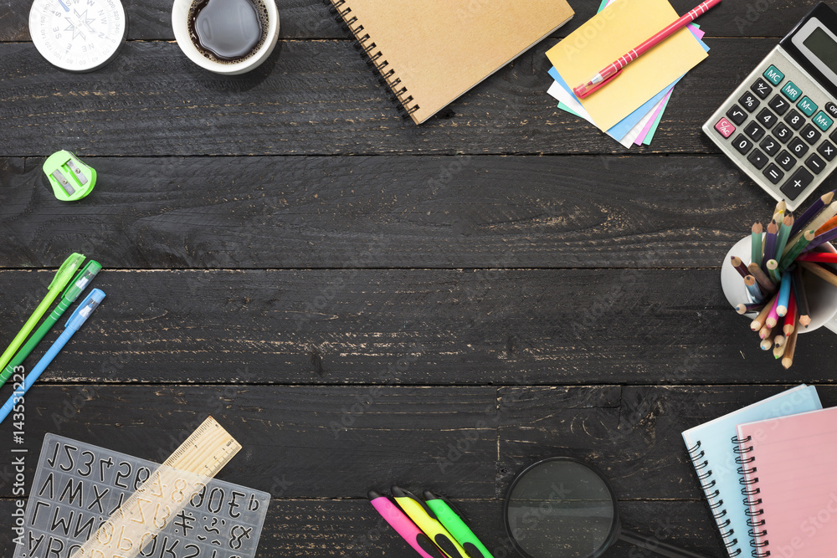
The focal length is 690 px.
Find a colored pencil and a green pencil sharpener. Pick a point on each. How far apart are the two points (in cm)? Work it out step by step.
Colored pencil: at (802, 298), depth: about 45.6 cm
Green pencil sharpener: at (69, 176), depth: about 53.5 cm
Difference in the image plane: about 52.9 cm
Depth difference = 53.5 - 45.6 = 7.9 cm
Straight-line distance = sqrt(difference in the image plane^2 + depth difference^2) = sqrt(52.9^2 + 7.9^2) = 53.5 cm
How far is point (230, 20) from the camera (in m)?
0.522
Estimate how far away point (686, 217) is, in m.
0.538
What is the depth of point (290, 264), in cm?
53.9
